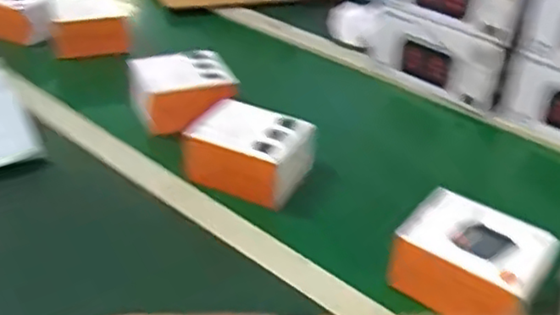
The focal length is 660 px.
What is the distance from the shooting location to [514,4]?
82.5 cm

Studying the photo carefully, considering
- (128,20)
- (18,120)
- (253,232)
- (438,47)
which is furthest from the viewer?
(128,20)

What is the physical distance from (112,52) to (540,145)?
0.650m

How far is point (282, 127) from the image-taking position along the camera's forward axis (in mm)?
755

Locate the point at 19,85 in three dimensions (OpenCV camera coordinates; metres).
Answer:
(-0.350, -0.096, 0.876)

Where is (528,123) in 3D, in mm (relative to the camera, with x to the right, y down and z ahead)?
(315, -44, 855)

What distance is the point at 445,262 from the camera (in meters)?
0.595

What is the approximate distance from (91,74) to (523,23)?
63.6 centimetres

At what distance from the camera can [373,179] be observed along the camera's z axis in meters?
1.066

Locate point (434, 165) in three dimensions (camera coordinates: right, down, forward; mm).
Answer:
(234, 12, 1019)

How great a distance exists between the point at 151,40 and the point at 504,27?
0.540 metres

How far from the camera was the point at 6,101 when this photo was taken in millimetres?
804

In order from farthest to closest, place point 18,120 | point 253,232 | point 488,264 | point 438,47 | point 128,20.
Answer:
1. point 128,20
2. point 438,47
3. point 18,120
4. point 253,232
5. point 488,264

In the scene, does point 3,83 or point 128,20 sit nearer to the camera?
point 3,83

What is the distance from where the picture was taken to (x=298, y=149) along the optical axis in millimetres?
730

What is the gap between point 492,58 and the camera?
2.829 ft

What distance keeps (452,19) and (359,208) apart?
346 mm

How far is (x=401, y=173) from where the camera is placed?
1.044 meters

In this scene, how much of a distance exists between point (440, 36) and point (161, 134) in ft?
1.296

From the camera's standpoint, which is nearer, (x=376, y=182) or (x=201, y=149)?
(x=201, y=149)

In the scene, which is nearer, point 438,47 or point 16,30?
point 438,47

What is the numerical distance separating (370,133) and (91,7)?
1.585ft

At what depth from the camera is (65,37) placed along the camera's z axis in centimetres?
102.9
